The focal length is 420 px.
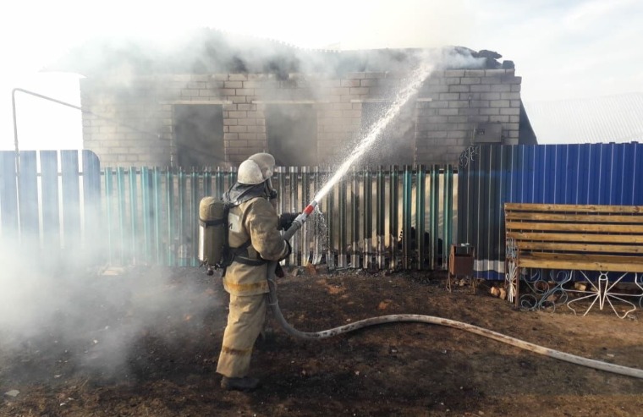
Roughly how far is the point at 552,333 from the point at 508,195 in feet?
7.21

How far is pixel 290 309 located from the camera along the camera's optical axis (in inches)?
205

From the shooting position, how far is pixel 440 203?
663 centimetres

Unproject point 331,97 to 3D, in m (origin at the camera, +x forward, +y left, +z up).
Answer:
(9.83, -0.23, 2.62)

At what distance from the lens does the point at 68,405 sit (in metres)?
3.27

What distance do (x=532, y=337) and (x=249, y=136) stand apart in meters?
7.51

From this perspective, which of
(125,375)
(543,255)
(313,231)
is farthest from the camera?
(313,231)

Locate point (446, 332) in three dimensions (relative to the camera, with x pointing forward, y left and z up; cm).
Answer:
(450, -135, -135)

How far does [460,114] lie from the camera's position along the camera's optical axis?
9.58 metres

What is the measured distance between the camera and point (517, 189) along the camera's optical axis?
19.9 feet

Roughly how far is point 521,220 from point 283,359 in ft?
12.5

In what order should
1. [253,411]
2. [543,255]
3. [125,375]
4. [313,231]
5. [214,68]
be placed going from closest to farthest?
[253,411] → [125,375] → [543,255] → [313,231] → [214,68]

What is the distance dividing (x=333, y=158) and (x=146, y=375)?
7017 mm

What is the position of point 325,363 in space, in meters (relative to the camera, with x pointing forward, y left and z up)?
(3.89, -0.04, -1.45)

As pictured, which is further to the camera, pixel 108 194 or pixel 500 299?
pixel 108 194

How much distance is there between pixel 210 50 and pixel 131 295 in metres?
6.71

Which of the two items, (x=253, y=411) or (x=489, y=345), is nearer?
(x=253, y=411)

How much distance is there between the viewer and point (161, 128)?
10125mm

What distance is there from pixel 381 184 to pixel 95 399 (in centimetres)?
478

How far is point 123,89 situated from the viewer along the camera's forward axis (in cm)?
996

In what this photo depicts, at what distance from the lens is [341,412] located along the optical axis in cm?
315

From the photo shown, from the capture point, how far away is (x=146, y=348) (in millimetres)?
4273

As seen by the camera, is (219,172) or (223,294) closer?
(223,294)
